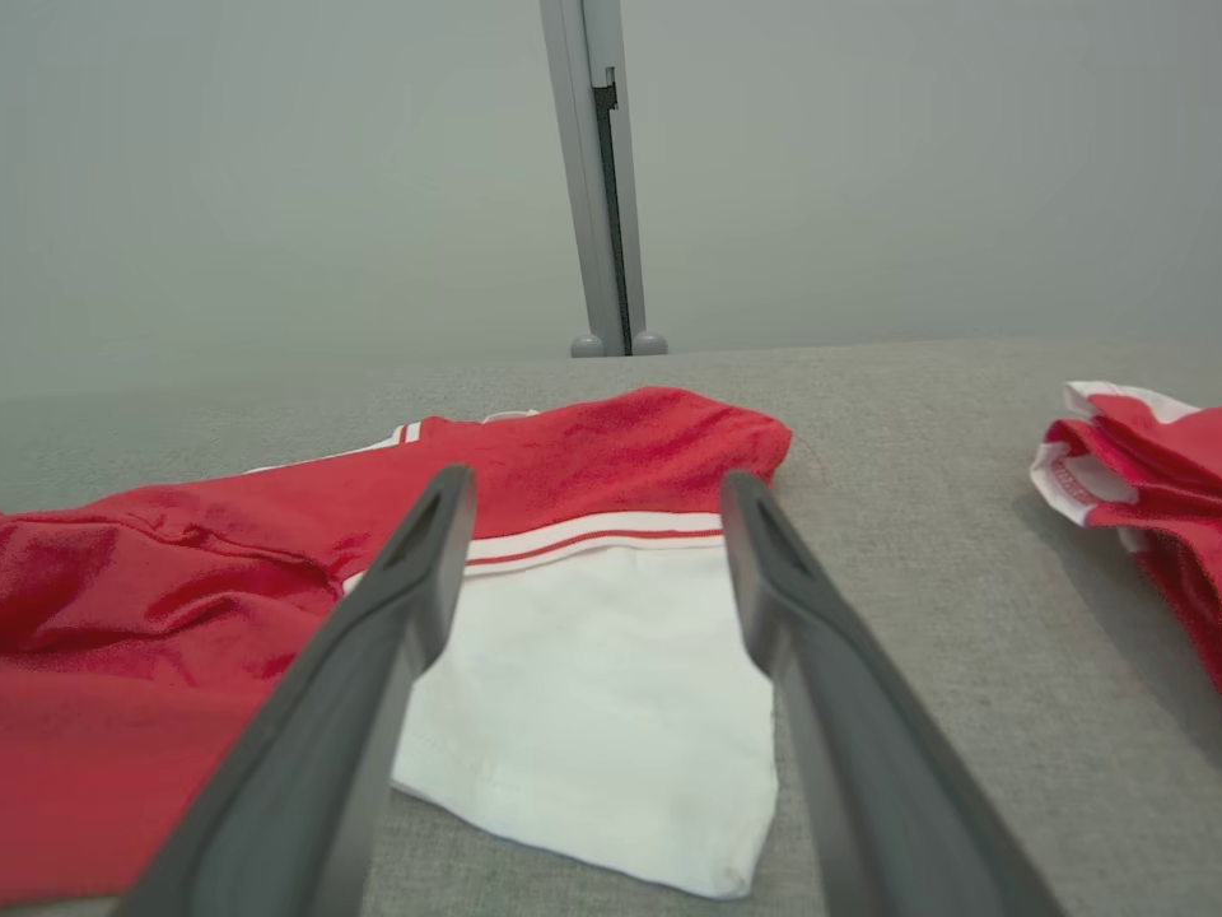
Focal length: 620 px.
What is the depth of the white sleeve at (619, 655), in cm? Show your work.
True size ≈ 10.2 cm
Endpoints: (565, 855), (651, 541)
Size in pixels = √((651 - 565)² + (855 - 541)²) = 326 px
Distance = focal length × true size / size in pixels = 620 × 10.2 / 326 = 19.4 cm
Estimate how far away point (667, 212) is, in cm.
61.4
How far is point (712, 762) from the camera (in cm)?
17.2
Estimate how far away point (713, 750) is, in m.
0.175
